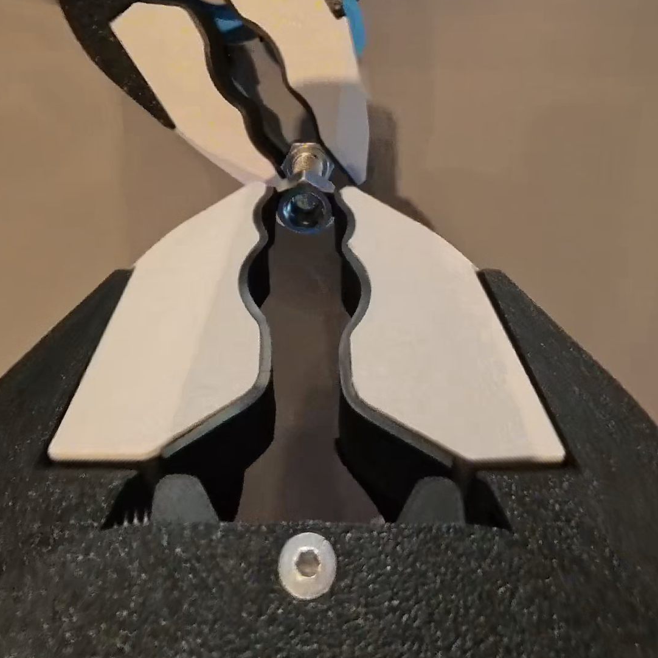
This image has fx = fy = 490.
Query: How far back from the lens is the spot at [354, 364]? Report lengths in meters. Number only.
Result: 0.078
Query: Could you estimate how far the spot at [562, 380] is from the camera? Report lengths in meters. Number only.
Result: 0.076
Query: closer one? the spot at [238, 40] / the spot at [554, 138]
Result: spot at [238, 40]
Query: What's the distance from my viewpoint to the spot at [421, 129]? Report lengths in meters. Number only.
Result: 0.241
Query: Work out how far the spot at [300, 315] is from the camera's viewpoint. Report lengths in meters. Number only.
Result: 0.233
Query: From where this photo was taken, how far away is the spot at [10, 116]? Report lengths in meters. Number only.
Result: 0.207
